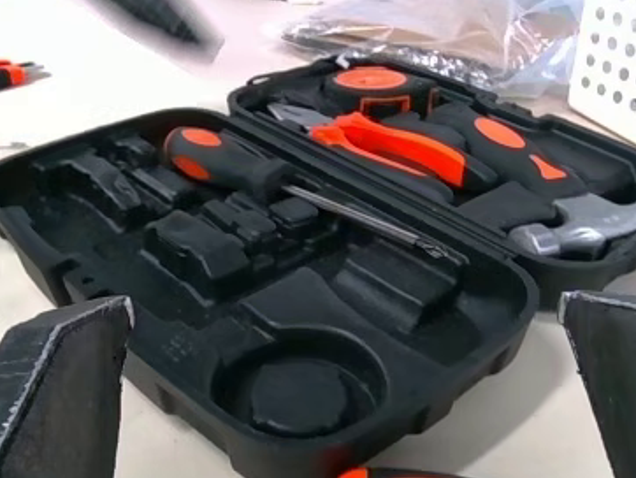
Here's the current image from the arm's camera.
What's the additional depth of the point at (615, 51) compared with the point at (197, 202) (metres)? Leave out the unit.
0.105
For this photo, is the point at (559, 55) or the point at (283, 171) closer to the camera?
point at (283, 171)
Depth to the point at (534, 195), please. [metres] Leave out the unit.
0.345
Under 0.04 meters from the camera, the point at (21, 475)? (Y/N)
N
